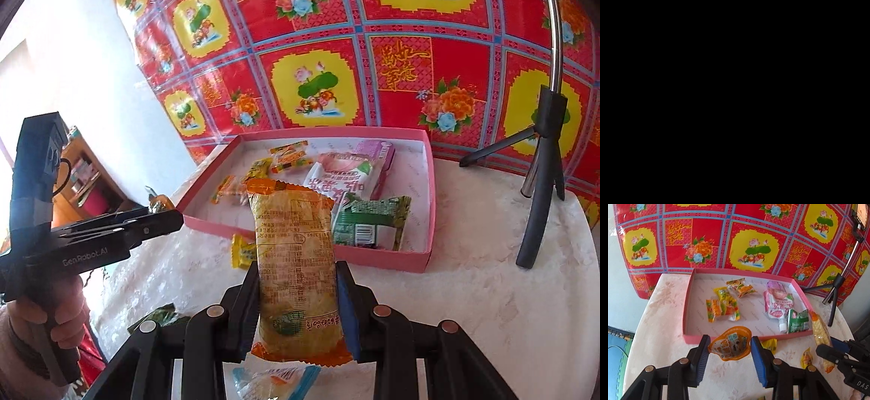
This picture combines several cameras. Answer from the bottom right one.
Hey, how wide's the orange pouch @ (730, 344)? around 38mm
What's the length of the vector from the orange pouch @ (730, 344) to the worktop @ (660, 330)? around 138mm
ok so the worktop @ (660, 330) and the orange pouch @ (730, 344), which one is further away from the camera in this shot the worktop
